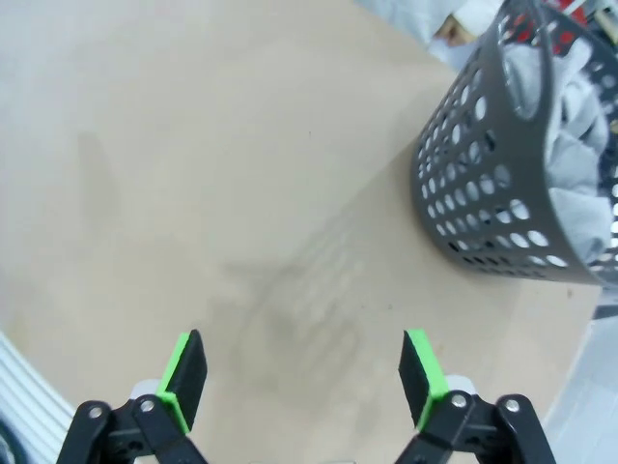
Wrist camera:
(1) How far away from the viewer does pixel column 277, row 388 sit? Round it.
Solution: Its depth is about 32cm.
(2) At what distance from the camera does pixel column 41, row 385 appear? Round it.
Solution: Estimated at 28cm.
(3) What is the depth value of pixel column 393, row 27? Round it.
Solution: Depth: 40cm.
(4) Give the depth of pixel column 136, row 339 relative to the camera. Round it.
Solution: Somewhere near 31cm.
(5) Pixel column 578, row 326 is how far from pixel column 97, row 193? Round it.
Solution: Close to 64cm.
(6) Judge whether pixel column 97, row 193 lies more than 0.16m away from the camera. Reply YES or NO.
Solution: YES
